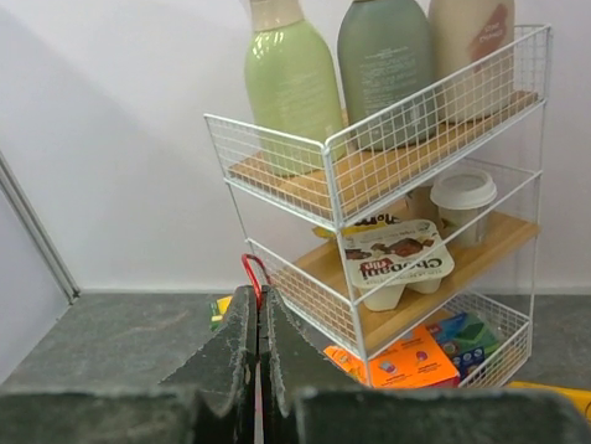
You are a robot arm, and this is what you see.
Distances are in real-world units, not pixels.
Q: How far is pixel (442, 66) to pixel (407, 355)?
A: around 0.346 meters
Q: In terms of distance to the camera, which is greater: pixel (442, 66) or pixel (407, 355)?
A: pixel (407, 355)
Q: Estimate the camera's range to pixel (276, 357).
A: around 0.087 meters
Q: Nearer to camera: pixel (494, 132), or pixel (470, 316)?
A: pixel (494, 132)
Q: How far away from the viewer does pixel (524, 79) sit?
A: around 0.580 meters
